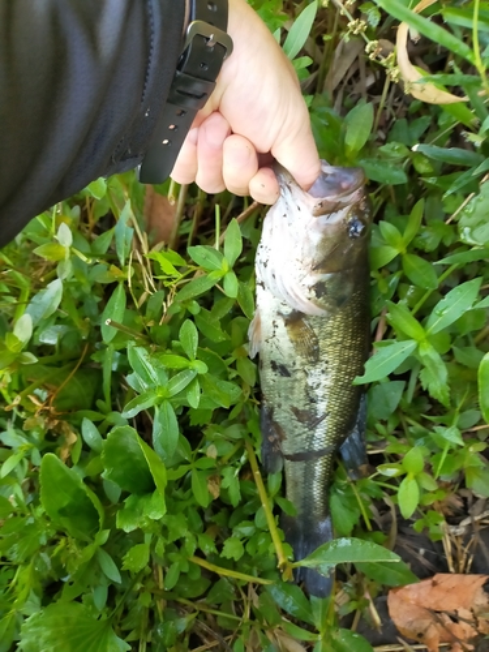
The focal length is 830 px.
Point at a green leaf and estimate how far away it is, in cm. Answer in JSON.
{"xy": [346, 554], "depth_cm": 54.5}
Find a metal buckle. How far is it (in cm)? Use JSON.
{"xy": [209, 35], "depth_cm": 43.8}
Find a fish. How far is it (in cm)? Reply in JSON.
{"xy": [312, 344], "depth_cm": 56.8}
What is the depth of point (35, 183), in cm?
41.9
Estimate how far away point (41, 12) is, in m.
0.40
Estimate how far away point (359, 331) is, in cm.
56.9
